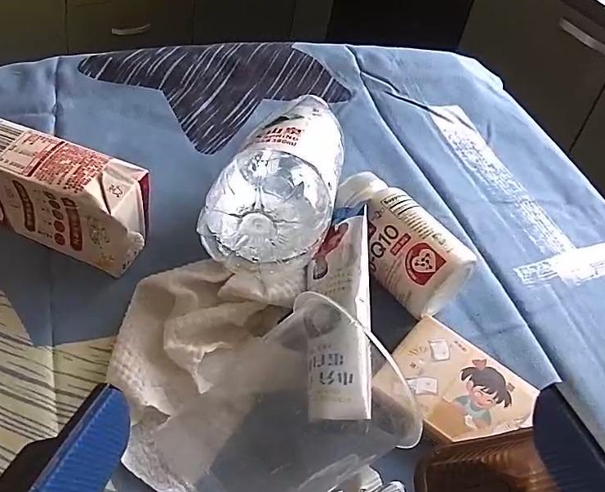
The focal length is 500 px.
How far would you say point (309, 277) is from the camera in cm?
24.1

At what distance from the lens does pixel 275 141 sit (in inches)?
9.52

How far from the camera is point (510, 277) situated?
0.31 m

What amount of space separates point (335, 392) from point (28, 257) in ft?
0.62

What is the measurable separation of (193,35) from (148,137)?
1.61m

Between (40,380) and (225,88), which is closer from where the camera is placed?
(40,380)

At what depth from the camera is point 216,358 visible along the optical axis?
22.5 cm

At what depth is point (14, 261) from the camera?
0.838ft

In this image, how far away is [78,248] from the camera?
0.26 metres

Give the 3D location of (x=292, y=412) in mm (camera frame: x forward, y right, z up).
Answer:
(204, -5, -70)

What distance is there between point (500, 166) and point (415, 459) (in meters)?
0.27

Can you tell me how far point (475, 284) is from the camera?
0.30m

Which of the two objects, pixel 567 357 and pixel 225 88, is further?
pixel 225 88

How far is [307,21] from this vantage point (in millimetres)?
1769

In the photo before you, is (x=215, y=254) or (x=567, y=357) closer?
(x=215, y=254)

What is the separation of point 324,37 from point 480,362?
1.65m

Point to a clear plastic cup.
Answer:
(286, 436)

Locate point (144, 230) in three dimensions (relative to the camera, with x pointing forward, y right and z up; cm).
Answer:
(26.7, -8.7, 0.9)
